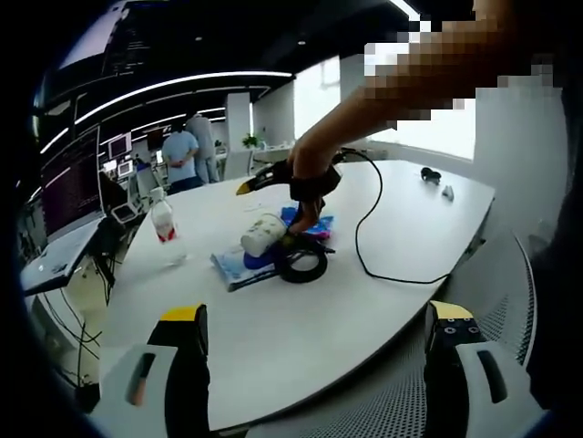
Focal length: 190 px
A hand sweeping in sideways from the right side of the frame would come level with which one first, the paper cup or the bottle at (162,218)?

the paper cup

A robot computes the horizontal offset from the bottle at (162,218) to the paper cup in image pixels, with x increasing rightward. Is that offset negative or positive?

positive

